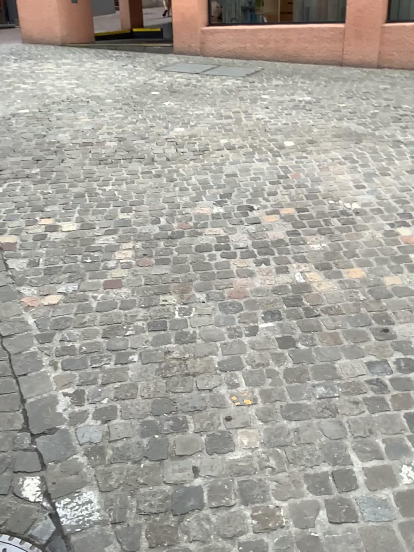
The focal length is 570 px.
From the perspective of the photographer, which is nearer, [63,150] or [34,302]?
[34,302]

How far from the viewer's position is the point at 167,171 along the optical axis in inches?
172

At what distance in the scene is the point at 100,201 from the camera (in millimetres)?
3912

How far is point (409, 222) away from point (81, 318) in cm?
203

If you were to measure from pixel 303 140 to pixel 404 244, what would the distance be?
6.74ft

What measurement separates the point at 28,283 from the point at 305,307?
56.2 inches

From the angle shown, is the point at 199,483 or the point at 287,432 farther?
the point at 287,432

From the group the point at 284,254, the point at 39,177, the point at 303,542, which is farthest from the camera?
the point at 39,177

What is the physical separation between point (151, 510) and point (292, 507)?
427 millimetres

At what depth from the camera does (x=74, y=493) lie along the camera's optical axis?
1.81m

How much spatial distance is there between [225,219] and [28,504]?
7.13 ft

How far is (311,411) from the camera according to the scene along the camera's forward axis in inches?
81.3

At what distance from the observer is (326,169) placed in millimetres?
4278

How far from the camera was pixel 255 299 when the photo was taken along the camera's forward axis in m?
2.73

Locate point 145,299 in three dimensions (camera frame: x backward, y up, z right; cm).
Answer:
(-278, -12, -30)

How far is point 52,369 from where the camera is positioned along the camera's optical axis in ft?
7.69

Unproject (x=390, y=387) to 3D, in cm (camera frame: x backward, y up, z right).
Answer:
(-214, -42, 70)

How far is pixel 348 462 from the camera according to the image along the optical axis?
185 centimetres

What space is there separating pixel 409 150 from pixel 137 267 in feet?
8.84

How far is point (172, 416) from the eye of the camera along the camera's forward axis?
2082 mm

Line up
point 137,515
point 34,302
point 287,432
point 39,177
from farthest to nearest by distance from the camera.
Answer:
point 39,177
point 34,302
point 287,432
point 137,515

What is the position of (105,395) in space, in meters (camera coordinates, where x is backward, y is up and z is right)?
(-2.20, -0.46, -0.39)

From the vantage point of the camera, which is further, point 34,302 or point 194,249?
point 194,249
